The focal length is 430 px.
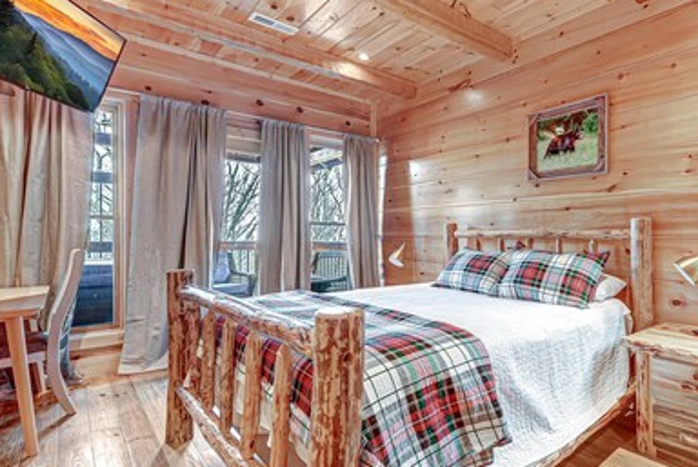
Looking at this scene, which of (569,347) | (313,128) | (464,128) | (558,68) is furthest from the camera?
(313,128)

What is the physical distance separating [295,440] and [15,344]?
5.91ft

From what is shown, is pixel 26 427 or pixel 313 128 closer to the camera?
pixel 26 427

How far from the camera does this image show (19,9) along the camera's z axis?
7.69ft

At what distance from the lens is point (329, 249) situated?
4597mm

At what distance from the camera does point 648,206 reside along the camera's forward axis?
2.25 meters

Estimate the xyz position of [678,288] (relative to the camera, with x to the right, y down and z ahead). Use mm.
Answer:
(1850, 304, 2089)

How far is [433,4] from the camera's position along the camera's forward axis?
2.69 metres

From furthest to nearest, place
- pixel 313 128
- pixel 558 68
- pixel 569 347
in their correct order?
pixel 313 128
pixel 558 68
pixel 569 347

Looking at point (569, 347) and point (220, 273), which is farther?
point (220, 273)

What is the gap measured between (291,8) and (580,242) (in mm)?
2438

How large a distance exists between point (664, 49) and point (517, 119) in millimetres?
1077

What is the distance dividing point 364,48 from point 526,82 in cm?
131

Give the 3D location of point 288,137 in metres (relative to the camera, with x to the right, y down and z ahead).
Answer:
(-0.50, -0.88, 4.17)

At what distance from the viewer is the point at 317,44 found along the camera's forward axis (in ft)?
11.6

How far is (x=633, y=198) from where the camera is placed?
2324 millimetres

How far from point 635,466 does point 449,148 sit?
9.03 feet

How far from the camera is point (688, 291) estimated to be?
2.05 meters

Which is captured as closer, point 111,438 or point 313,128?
point 111,438

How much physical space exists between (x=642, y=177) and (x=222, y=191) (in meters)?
3.19

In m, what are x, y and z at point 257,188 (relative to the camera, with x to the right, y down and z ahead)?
(-0.79, -0.42, 4.30)

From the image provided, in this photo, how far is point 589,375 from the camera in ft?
6.06

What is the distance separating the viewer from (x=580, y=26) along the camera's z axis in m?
2.65
